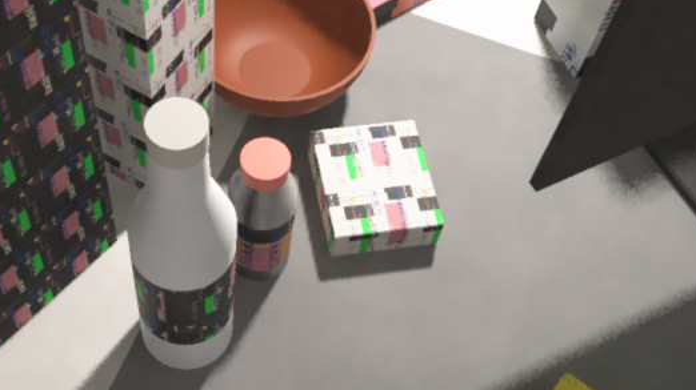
1. i need the depth for the bottle at (x=263, y=209)
60.9cm.
2. Figure out whether the spot at (x=616, y=332) or the spot at (x=198, y=276) is nearer the camera.
The spot at (x=198, y=276).
3. the spot at (x=420, y=210) or the spot at (x=63, y=140) nearer to camera
The spot at (x=63, y=140).
4. Of the spot at (x=347, y=206) and the spot at (x=139, y=305), which has the smaller depth?
The spot at (x=139, y=305).
5. Looking at this photo, what's the depth of the spot at (x=254, y=300)?
67.5cm.
6. How far is the spot at (x=139, y=305) away from the bottle at (x=263, y=209)?
9.5cm.
7. Work out how far the spot at (x=254, y=300) is from the spot at (x=347, y=206).
9.0cm.
